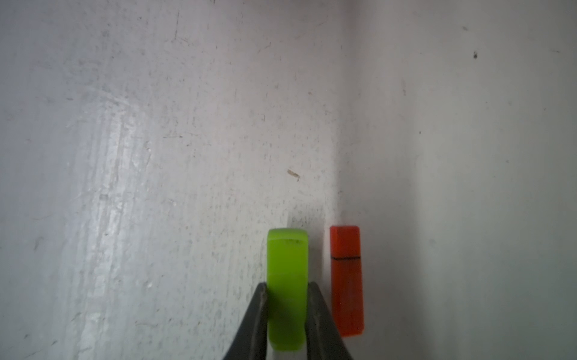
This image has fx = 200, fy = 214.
[request] How far does the camera sit from the capped orange drive? Use cm.
[reply] 11.4 centimeters.
[request] Find out if point (x=312, y=13) is farther than 8 centimeters from the camera
True or false?
[reply] True.
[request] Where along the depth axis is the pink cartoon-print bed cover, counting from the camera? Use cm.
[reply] I can't spot any pink cartoon-print bed cover.
[request] Range to point (x=263, y=201)? Use cm.
[reply] 11.6 centimeters.
[request] Along the viewing direction, how far away is the lime-green cover? Use cm.
[reply] 8.9 centimeters.
